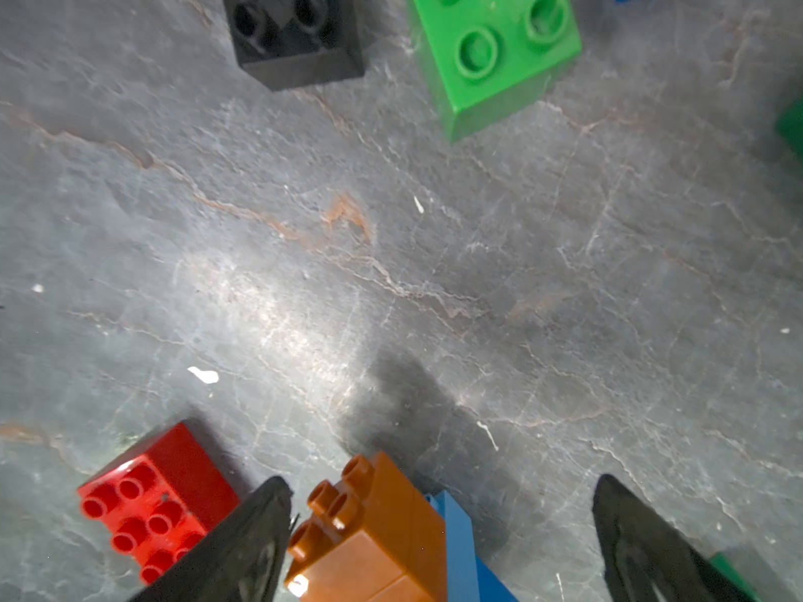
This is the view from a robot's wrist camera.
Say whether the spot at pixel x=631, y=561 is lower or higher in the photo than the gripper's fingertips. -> The spot at pixel x=631, y=561 is lower in the photo.
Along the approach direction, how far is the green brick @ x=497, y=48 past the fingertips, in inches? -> The green brick @ x=497, y=48: 0.9 in.
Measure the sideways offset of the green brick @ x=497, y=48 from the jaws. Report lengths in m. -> Best guess: 0.011 m to the right.
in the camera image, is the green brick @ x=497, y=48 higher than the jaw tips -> Yes.
